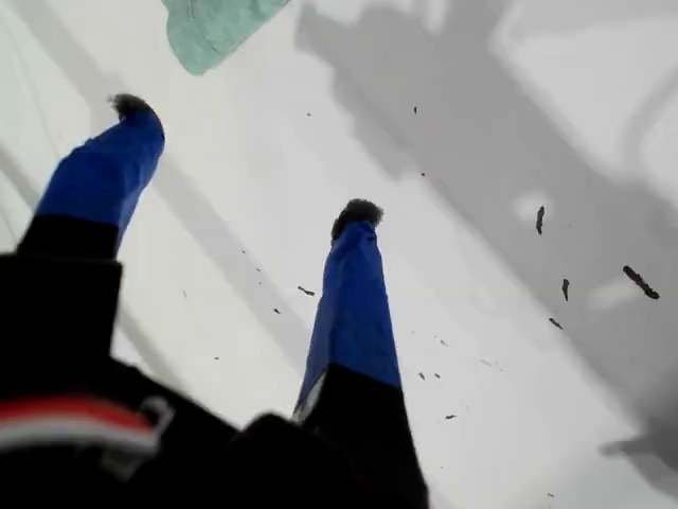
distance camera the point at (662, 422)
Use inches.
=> The depth is 7.9 in.
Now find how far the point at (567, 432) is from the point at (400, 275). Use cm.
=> Close to 9.8 cm.
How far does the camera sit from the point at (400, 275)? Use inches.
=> Somewhere near 9.1 in.
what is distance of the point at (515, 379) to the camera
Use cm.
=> The depth is 22.7 cm.
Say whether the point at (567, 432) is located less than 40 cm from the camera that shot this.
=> Yes
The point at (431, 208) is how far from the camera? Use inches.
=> About 8.1 in.
